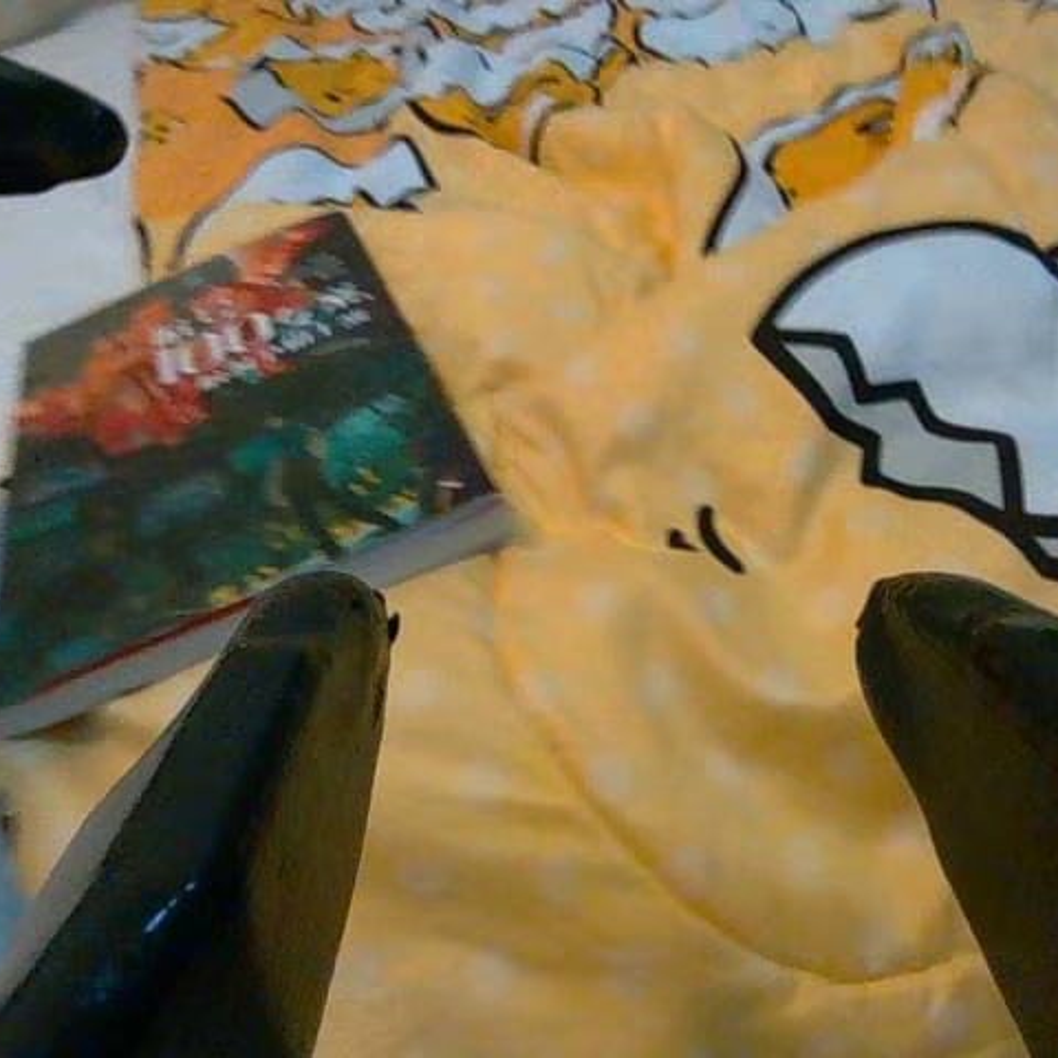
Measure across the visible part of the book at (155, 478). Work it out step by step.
Real span ≈ 13.9 cm
Opposite edges: (2, 541), (428, 367)
Apparent span = √((428 - 2)² + (541 - 367)²) = 460 px
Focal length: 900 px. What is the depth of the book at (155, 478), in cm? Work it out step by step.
Depth = focal length · real span / apparent span = 900 · 13.9 / 460 = 27.2 cm
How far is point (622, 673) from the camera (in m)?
0.218
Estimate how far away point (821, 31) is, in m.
0.529
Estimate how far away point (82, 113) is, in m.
0.165
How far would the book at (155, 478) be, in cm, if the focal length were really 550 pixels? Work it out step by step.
Depth = focal length · real span / apparent span = 550 · 13.9 / 460 = 16.6 cm
